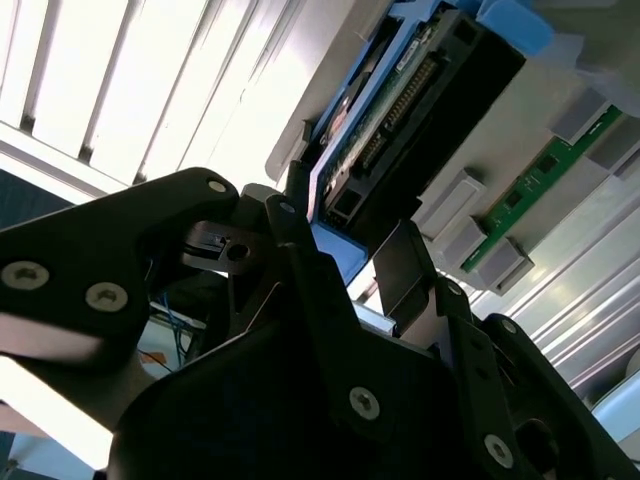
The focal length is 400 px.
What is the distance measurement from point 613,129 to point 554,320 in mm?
172

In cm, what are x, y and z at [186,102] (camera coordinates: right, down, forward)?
(-8.7, -8.8, 25.7)

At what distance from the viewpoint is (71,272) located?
0.07m

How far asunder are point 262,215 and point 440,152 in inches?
2.12

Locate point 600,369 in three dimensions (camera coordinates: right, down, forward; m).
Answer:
(0.270, 0.126, 0.375)

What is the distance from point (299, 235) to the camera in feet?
0.35

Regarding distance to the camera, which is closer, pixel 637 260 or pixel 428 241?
pixel 428 241

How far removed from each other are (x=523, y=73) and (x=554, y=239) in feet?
0.44

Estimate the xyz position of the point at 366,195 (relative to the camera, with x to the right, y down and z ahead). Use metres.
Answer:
(0.014, -0.013, 0.120)

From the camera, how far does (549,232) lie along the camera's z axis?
0.983 ft

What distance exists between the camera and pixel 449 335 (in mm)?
94

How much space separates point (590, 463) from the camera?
0.267 ft

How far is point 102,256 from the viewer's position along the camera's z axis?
0.237ft

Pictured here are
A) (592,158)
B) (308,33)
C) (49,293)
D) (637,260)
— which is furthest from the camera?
(637,260)

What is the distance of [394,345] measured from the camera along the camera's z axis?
8.6cm

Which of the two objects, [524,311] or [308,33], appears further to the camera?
[524,311]

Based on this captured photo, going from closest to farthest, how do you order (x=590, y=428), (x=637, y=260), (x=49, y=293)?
(x=49, y=293) < (x=590, y=428) < (x=637, y=260)

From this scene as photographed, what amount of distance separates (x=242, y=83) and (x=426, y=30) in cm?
16.1

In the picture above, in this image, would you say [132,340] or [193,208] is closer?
[132,340]

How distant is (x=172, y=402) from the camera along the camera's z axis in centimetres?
5.9

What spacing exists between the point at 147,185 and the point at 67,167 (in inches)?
9.28

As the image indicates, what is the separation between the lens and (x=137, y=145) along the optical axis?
0.27m

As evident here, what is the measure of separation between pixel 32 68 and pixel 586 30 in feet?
0.97
